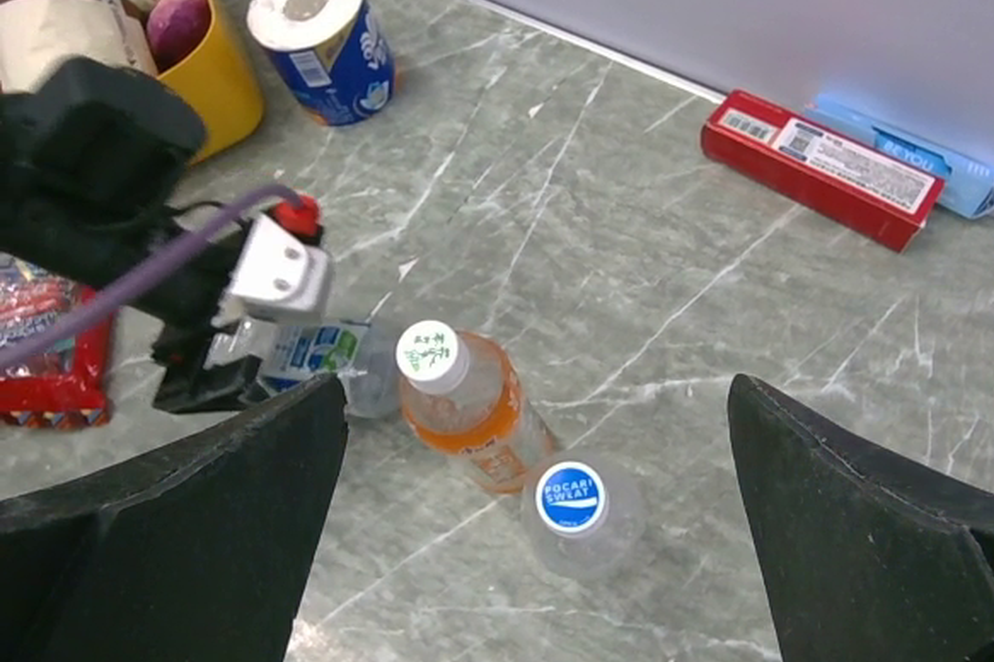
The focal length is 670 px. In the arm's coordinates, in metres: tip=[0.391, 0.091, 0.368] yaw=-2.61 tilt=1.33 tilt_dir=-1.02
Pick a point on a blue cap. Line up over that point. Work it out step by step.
Blue cap: at (570, 495)
Spot straight below the gripper: (586, 505)
Gap right in the image ≈ -0.007 m
Gap up in the image ≈ 0.004 m
Image right, in the arm's axes = (cos(yaw), sin(yaw)) = (cos(-2.61), sin(-2.61)) = (-0.862, -0.507)
Image up, in the arm's axes = (-sin(yaw), cos(yaw)) = (0.507, -0.862)
Move = gap right × image right + gap up × image up = -0.007 × (-0.862, -0.507) + 0.004 × (0.507, -0.862) = (0.008, 0.000) m
Target = tip + move = (0.391, 0.091) + (0.008, 0.000) = (0.399, 0.091) m
Length of the move = √(0.008² + 0.000²) = 0.008 m
Lined up before the move (within 0.02 m)? 0.008 < 0.02, so yes
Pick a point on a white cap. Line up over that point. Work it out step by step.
White cap: at (433, 355)
Spot straight below the gripper: (586, 505)
Gap right in the image ≈ -0.067 m
Gap up in the image ≈ 0.064 m
Image right, in the arm's axes = (cos(yaw), sin(yaw)) = (cos(-2.61), sin(-2.61)) = (-0.862, -0.507)
Image up, in the arm's axes = (-sin(yaw), cos(yaw)) = (0.507, -0.862)
Move = gap right × image right + gap up × image up = -0.067 × (-0.862, -0.507) + 0.064 × (0.507, -0.862) = (0.090, -0.021) m
Target = tip + move = (0.391, 0.091) + (0.090, -0.021) = (0.481, 0.070) m
Length of the move = √(0.090² + (-0.021)²) = 0.092 m
Lined up before the move (within 0.02 m)? 0.092 ≥ 0.02, so no
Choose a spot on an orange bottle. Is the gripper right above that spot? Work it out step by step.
Orange bottle: at (468, 410)
Spot straight below the gripper: (586, 505)
Gap right in the image ≈ -0.058 m
Gap up in the image ≈ 0.049 m
Image right, in the arm's axes = (cos(yaw), sin(yaw)) = (cos(-2.61), sin(-2.61)) = (-0.862, -0.507)
Image up, in the arm's axes = (-sin(yaw), cos(yaw)) = (0.507, -0.862)
Move = gap right × image right + gap up × image up = -0.058 × (-0.862, -0.507) + 0.049 × (0.507, -0.862) = (0.075, -0.013) m
Target = tip + move = (0.391, 0.091) + (0.075, -0.013) = (0.466, 0.078) m
Length of the move = √(0.075² + (-0.013)²) = 0.076 m
Lined up (within 0.02 m)? 0.076 ≥ 0.02, so no
